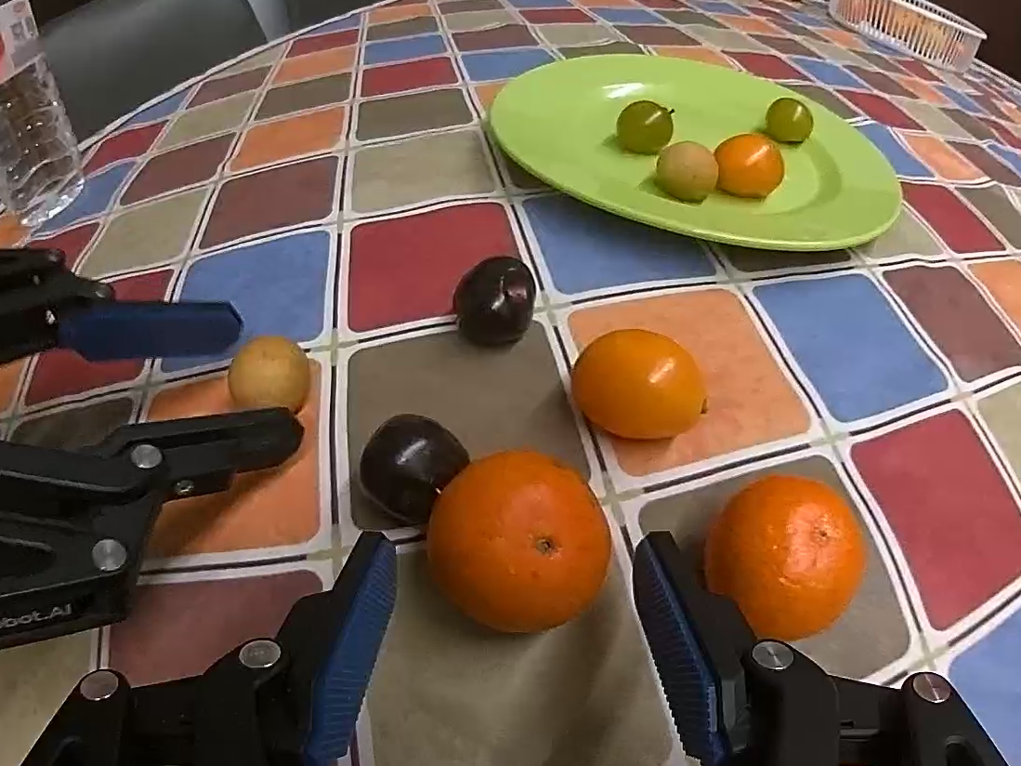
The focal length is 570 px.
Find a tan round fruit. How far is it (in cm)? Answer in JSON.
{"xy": [271, 367], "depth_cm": 15.8}
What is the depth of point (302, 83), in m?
0.371
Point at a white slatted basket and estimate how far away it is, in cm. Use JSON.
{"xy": [880, 11], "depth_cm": 55.1}
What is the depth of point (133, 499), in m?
0.099
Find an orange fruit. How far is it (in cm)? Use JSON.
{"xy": [518, 535], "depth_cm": 11.2}
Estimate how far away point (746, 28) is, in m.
0.494
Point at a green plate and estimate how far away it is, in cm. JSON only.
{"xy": [555, 115], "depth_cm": 28.4}
